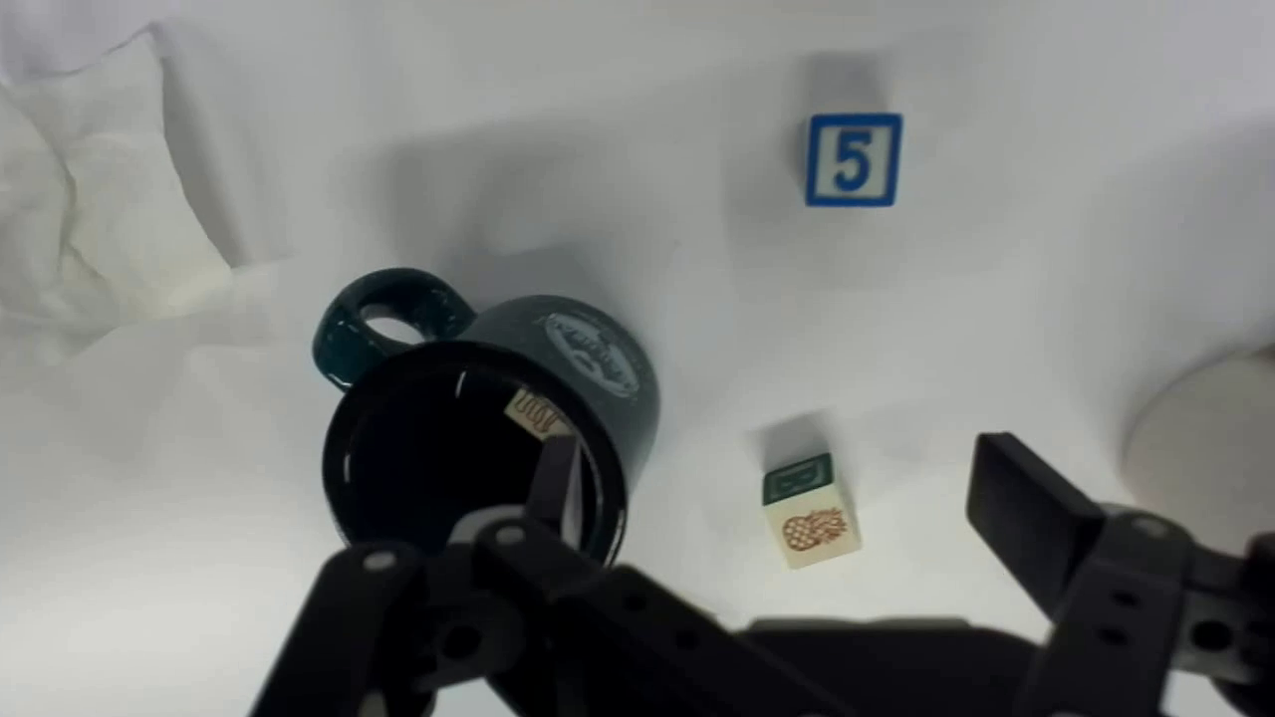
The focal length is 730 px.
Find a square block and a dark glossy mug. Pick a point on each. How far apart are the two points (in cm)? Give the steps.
Square block: at (852, 142), depth: about 24.0 cm
Dark glossy mug: at (524, 371), depth: about 22.0 cm
Difference across the image: about 12.9 cm
Depth difference = 24.0 - 22.0 = 2.0 cm
Distance = sqrt(difference across the image^2 + depth difference^2) = sqrt(12.9^2 + 2.0^2) = 13.1 cm
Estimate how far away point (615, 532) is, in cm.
23.0
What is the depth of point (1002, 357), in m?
0.28
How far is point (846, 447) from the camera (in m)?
0.31
